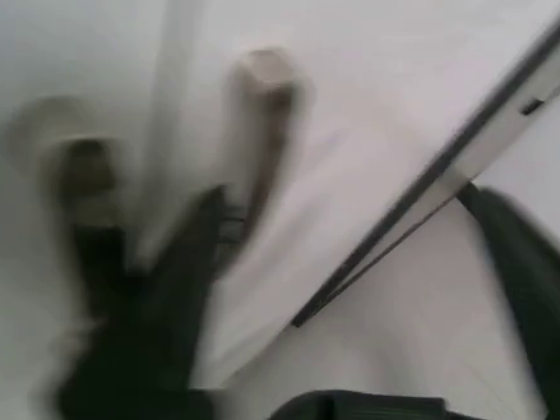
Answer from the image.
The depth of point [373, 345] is 0.89 m.
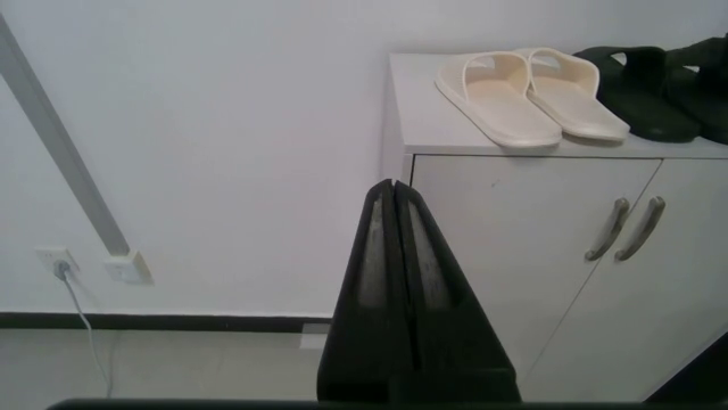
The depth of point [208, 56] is 0.49 m.
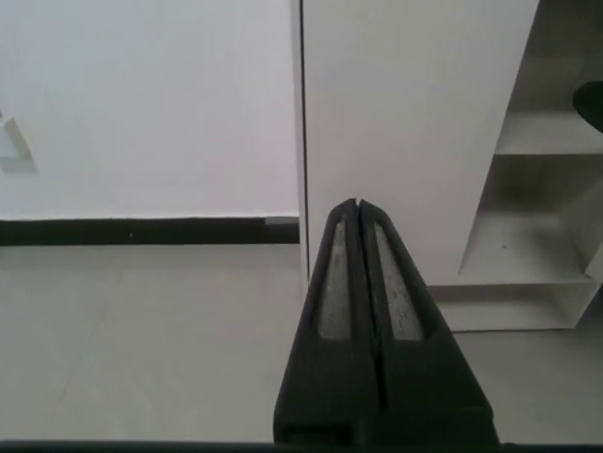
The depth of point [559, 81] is 0.62 m.
